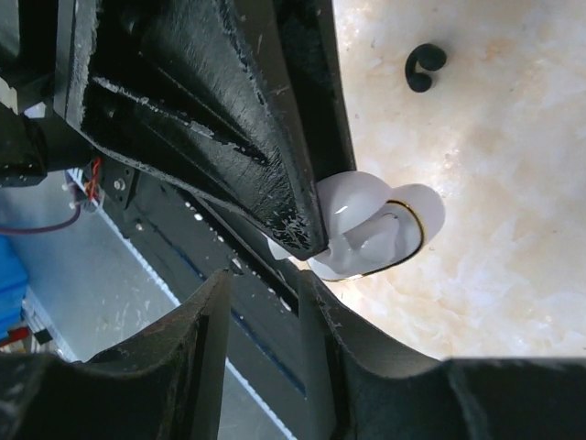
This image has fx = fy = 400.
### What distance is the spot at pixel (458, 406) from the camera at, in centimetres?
Around 3.3 centimetres.

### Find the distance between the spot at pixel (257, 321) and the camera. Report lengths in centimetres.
Looks like 38.7 centimetres.

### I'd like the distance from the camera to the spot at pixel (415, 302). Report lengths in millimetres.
286 millimetres, roughly.

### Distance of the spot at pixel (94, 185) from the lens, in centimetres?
About 49.0 centimetres.

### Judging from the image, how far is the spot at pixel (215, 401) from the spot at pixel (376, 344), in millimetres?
They're about 51 millimetres apart.

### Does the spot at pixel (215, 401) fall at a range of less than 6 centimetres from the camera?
No

